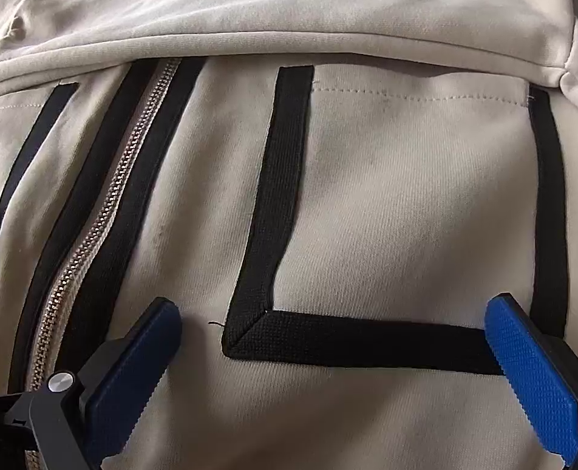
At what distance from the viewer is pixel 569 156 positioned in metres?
0.119

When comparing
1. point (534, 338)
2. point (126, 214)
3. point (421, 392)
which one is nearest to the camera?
point (534, 338)

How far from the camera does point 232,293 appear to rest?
11.0cm

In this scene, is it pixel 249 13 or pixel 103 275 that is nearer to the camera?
pixel 103 275

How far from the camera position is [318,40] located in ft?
0.445

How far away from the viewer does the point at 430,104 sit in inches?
5.31

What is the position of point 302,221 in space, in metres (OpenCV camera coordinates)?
(0.004, -0.004, 0.120)

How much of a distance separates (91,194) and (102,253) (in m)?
0.032

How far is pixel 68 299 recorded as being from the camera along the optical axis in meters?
0.109

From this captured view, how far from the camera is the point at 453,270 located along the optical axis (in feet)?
0.349

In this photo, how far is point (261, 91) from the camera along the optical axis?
14.7 centimetres

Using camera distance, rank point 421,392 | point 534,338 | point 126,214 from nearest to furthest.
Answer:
point 534,338, point 421,392, point 126,214

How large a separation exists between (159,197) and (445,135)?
0.356 feet

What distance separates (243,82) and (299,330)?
0.107m

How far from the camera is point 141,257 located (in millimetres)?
120

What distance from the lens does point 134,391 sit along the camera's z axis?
80 mm

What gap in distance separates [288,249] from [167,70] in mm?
110

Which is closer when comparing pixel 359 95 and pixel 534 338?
pixel 534 338

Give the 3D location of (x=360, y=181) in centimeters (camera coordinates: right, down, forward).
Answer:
(2.4, -1.8, 12.3)

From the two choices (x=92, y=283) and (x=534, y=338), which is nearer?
(x=534, y=338)

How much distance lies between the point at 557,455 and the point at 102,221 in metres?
0.179

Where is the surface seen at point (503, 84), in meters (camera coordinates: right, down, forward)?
(0.089, -0.063, 0.129)

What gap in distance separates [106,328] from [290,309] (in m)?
0.061
